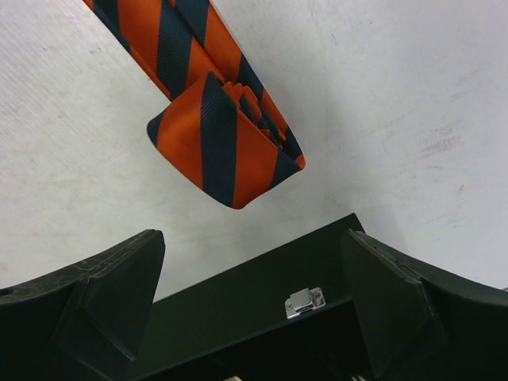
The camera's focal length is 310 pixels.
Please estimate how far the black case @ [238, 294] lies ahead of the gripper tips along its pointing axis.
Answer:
0.027 metres from the fingertips.
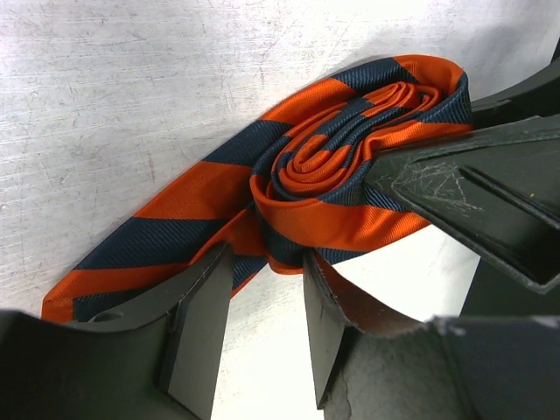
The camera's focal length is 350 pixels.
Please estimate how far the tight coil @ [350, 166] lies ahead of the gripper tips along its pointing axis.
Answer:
0.015 metres from the fingertips.
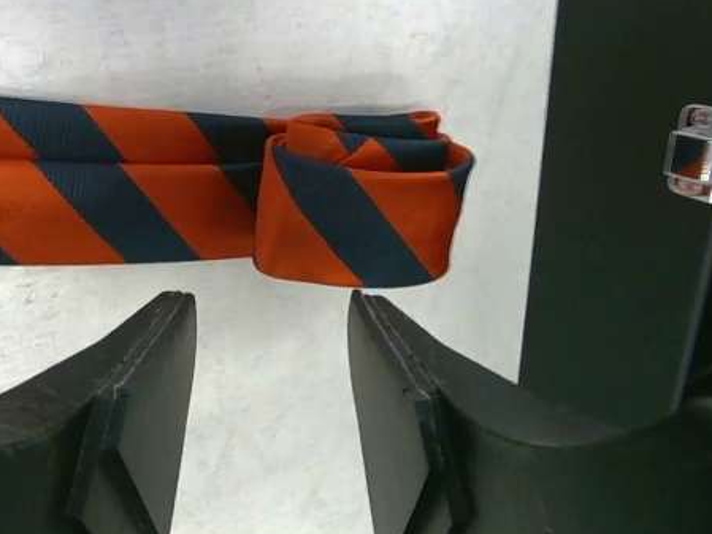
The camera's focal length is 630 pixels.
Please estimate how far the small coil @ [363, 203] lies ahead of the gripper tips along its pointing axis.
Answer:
0.038 metres from the fingertips.
